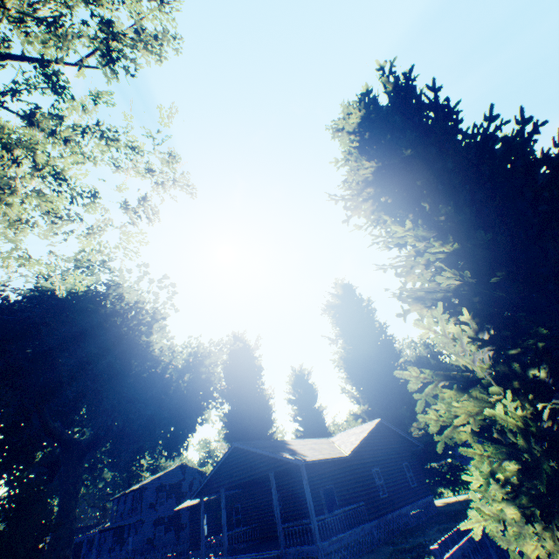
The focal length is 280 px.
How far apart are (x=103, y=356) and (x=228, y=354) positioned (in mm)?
12289

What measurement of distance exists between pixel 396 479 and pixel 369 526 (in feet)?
17.8

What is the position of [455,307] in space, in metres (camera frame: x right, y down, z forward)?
(4.00, 0.63, 6.35)

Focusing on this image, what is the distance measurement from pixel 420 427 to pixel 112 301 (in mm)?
35843

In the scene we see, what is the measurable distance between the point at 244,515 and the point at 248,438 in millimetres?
5996

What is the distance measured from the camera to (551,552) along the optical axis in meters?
4.58

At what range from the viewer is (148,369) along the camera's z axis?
1164 inches

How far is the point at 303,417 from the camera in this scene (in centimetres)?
3466

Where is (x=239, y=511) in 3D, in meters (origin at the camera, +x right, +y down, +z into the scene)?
(-3.35, 19.58, 23.59)

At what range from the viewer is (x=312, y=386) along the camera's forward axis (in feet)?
125

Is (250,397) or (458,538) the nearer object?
(458,538)

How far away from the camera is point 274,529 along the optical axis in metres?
20.8

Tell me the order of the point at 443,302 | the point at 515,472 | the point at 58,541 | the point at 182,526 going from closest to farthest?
the point at 515,472 < the point at 443,302 < the point at 58,541 < the point at 182,526

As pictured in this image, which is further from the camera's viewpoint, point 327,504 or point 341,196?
point 327,504

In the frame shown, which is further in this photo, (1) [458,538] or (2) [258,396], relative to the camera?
(2) [258,396]

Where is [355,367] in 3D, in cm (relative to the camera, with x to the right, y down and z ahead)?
(855, 982, 3128)

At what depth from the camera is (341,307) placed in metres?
36.3

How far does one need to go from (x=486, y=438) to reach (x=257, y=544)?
70.8 ft

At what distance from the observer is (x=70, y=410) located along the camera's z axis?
31.1m

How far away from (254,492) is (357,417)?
39.9ft

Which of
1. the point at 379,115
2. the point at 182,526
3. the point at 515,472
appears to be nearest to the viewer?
the point at 515,472

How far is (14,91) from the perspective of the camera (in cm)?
600

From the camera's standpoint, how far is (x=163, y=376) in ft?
95.5
